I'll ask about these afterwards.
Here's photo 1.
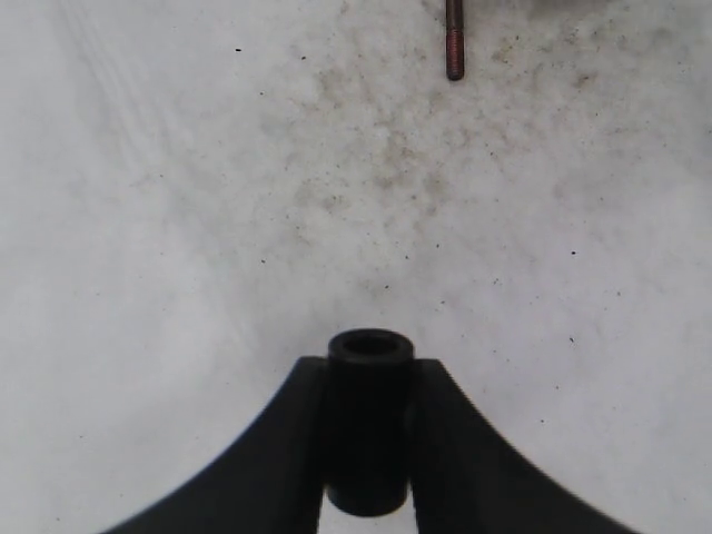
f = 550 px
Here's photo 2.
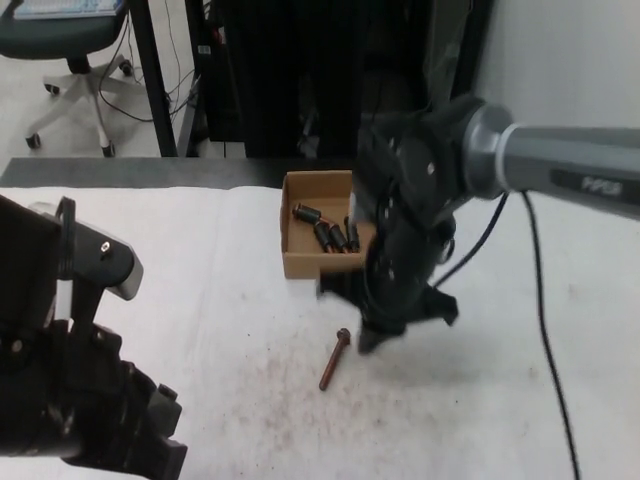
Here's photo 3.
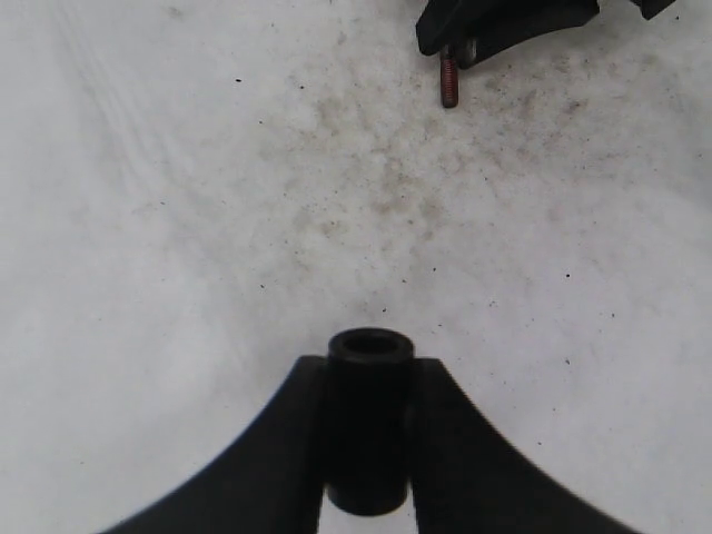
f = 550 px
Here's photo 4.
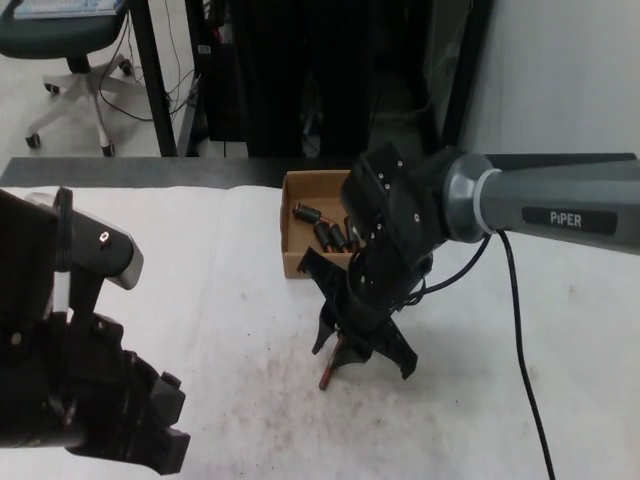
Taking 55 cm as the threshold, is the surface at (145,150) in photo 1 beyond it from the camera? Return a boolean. false
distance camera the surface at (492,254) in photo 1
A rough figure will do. I'd estimate 29 cm.
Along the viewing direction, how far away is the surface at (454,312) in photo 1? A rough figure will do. It's about 28 cm away.
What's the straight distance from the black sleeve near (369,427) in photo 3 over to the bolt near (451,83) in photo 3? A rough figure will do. Close to 25 cm.
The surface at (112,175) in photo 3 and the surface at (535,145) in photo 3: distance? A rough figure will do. I'd say 23 cm.
